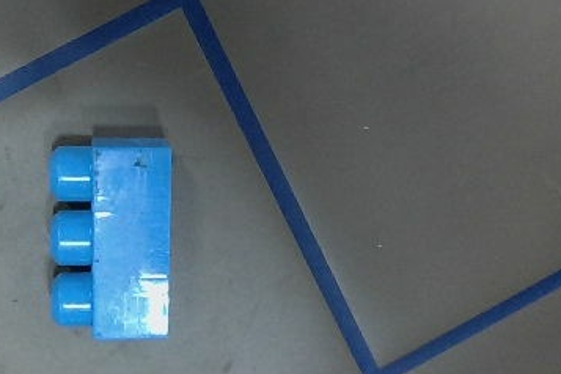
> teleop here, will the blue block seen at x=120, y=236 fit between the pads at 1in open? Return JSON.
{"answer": false}
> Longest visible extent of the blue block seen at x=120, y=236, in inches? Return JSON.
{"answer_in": 3.8}
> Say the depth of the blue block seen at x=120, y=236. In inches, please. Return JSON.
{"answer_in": 13.5}
